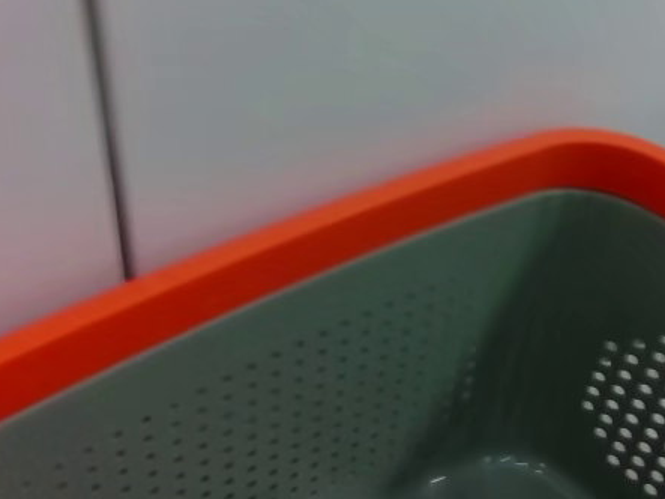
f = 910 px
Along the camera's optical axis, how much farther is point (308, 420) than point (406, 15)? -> ~75 millimetres
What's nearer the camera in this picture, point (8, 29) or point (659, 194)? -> Point (8, 29)
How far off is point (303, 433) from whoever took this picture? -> ~370 millimetres
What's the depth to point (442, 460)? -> ~450 millimetres
